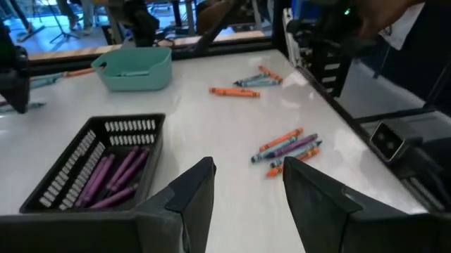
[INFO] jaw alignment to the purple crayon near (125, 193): 13.7 cm left, then 11.7 cm down
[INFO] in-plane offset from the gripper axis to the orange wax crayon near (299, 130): 10.5 cm right, then 7.4 cm down
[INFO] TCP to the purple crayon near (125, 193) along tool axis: 13.9 cm
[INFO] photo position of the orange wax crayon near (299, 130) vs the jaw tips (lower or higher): Higher
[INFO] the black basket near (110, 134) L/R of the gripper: Left
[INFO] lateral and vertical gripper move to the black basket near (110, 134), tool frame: 18.8 cm left, then 7.1 cm down
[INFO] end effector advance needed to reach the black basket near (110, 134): 22.1 cm
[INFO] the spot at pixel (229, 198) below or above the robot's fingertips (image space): Below
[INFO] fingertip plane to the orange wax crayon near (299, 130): 24.7 cm
